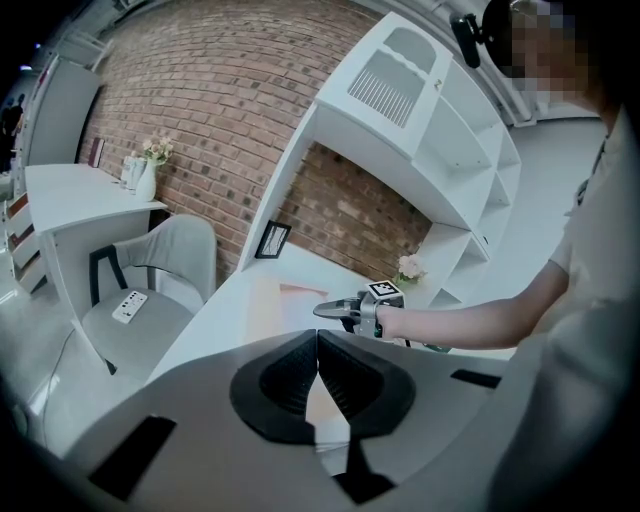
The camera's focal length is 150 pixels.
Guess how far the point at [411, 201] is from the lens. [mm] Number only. 615
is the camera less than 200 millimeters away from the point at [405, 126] No
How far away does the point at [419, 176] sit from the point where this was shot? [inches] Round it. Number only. 15
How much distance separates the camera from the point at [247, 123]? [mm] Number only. 521
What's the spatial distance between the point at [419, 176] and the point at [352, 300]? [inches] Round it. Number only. 17
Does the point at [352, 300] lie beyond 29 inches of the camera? No
